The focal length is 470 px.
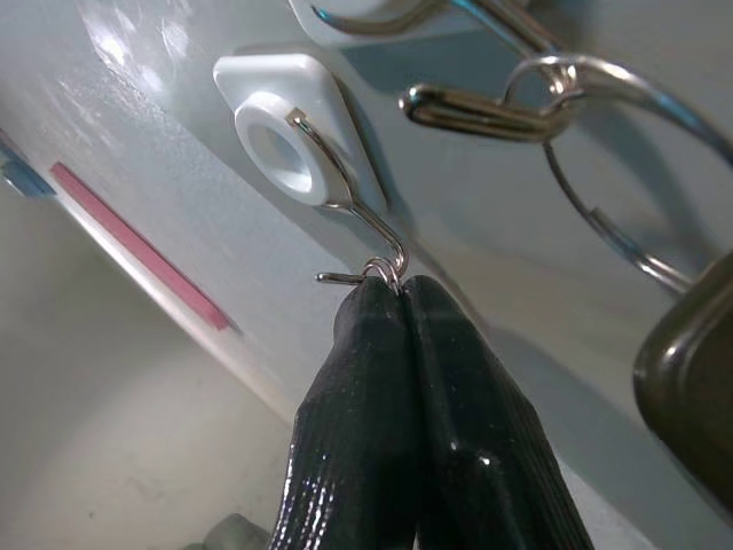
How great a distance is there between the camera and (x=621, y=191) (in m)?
0.066

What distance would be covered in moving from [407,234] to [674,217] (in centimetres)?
6.0

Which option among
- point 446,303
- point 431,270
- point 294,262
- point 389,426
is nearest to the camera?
point 389,426

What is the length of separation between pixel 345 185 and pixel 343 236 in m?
0.040

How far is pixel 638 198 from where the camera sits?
0.214 ft

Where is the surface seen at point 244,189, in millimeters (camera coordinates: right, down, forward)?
(-48, -32, 185)

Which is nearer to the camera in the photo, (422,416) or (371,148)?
(422,416)

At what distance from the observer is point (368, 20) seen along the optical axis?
6.3 centimetres

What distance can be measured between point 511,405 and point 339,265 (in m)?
0.116

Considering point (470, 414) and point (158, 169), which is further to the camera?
point (158, 169)

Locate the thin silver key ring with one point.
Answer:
[378, 272]

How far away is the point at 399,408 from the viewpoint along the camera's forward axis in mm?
61

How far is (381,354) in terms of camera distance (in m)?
0.068

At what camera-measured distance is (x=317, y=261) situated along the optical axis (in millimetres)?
188

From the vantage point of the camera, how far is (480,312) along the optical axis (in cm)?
11.6

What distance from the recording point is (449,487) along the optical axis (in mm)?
59

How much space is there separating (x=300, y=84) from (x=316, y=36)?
14mm

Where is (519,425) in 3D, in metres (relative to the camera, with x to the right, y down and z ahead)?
(0.020, 0.020, 0.061)
